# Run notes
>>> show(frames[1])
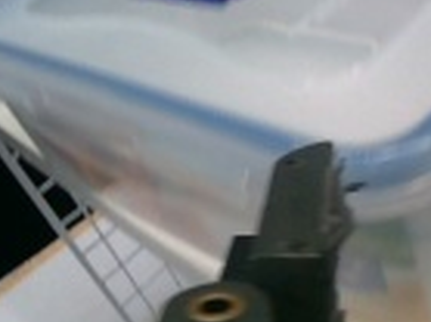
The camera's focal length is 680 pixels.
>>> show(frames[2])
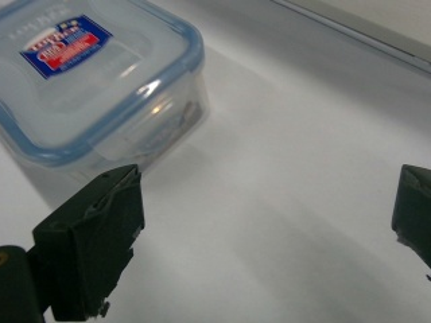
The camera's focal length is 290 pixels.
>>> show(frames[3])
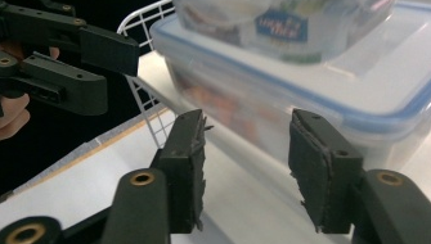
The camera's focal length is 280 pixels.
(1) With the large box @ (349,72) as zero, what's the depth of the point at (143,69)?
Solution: ~174 millimeters
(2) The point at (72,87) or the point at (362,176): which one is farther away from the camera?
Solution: the point at (72,87)
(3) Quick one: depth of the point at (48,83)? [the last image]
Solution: ~145 millimeters
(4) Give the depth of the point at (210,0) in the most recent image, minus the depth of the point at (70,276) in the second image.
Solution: 101 millimeters
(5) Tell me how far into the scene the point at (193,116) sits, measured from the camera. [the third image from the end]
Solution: ~154 millimeters
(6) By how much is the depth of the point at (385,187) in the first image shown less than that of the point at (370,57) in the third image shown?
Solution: 41 millimeters
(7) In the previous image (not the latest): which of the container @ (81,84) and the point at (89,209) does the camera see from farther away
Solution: the container @ (81,84)
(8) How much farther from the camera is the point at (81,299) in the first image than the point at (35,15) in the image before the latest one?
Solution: 369 millimeters
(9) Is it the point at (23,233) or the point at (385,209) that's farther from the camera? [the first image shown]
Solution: the point at (23,233)
